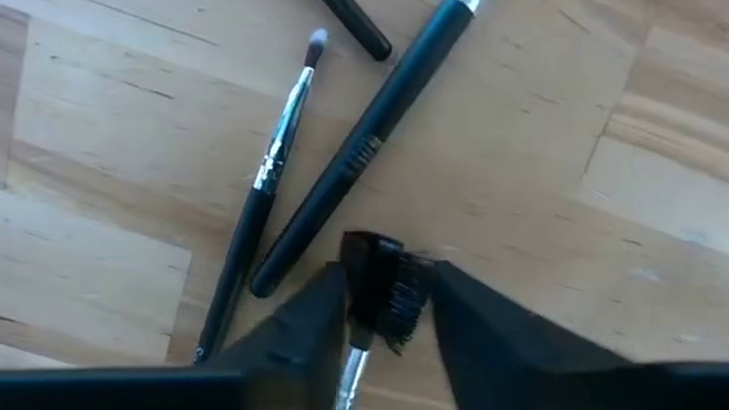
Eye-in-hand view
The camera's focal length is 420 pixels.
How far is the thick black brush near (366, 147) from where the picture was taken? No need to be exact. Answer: 3 inches or so.
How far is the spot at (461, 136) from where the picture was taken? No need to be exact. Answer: 3 inches or so.
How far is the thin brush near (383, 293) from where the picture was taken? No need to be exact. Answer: 3 inches or so.
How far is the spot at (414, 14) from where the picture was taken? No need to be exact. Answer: 3 inches or so.
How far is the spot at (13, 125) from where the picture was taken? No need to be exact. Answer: 3 inches or so.
